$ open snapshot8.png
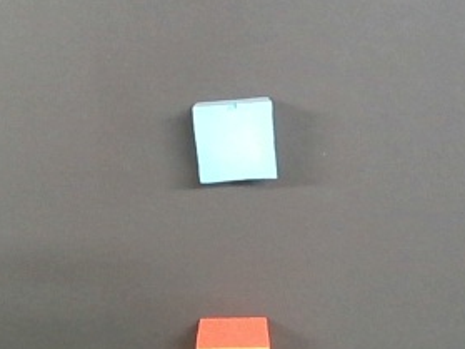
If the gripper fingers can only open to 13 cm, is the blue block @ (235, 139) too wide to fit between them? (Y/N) N
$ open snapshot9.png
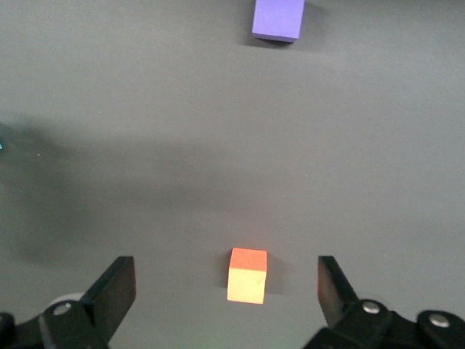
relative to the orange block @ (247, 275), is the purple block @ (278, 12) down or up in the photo up
